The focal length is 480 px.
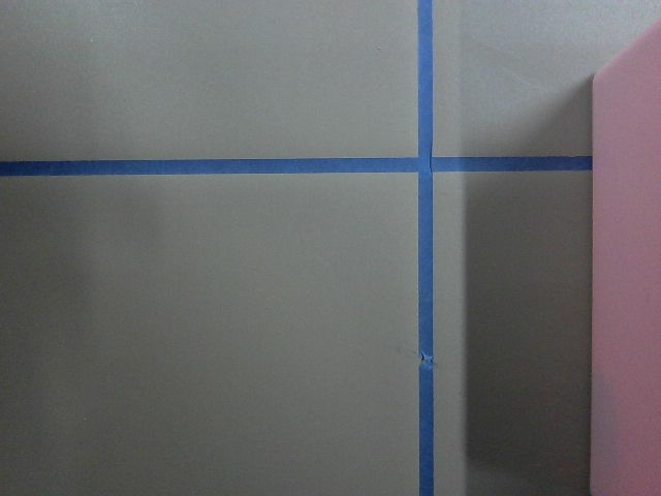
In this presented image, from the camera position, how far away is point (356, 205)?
33.1cm

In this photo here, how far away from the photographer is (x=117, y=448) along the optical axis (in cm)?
33.8

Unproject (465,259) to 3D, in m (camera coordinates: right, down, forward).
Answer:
(0.093, 0.006, 0.331)

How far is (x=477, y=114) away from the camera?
1.076ft

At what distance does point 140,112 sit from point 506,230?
0.868 ft

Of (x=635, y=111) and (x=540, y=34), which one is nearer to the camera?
(x=635, y=111)

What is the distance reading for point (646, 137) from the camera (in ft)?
0.846

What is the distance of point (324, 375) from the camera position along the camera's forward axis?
0.335m

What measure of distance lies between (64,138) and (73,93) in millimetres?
32

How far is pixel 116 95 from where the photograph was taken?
33.1 centimetres

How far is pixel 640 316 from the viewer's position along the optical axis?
0.263 meters

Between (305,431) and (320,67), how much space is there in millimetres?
252

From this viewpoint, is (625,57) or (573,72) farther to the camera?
(573,72)

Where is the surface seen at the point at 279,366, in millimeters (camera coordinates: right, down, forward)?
(-36, 81, 335)

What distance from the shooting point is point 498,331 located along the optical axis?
33.2cm

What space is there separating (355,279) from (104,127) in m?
0.203

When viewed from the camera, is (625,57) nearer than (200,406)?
Yes

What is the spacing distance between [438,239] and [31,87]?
0.985 ft

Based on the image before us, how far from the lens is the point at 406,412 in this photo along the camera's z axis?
13.19 inches

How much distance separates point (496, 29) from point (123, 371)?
349 millimetres

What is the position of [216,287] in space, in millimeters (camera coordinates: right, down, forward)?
(-80, 26, 334)
